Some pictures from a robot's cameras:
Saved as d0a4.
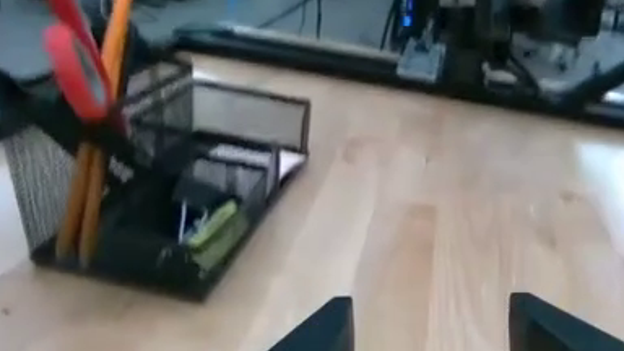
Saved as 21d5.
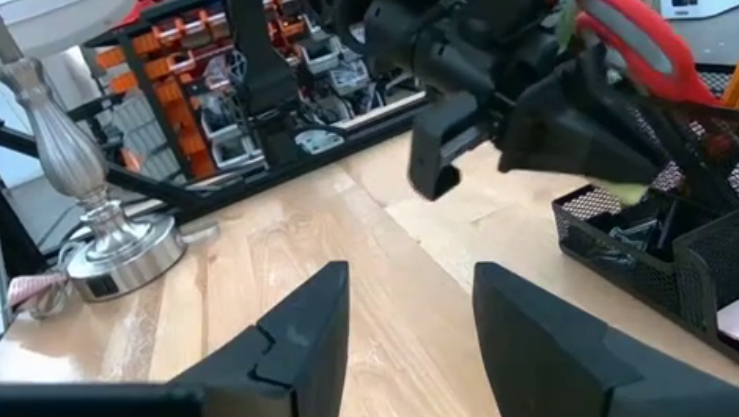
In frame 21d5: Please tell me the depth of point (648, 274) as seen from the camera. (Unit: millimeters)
306 mm
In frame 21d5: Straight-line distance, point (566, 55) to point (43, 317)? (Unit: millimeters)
584 mm
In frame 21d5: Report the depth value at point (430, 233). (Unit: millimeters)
465 mm
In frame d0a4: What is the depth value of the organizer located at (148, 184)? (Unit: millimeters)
331 mm
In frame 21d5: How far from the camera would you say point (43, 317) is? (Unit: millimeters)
559 mm
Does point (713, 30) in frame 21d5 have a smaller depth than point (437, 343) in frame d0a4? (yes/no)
no
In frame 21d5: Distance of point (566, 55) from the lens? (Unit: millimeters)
302 mm
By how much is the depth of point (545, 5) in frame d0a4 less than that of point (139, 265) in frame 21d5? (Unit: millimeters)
152 mm
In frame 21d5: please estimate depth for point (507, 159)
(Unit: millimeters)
298 mm
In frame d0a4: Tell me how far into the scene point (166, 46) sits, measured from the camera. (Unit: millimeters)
684 mm
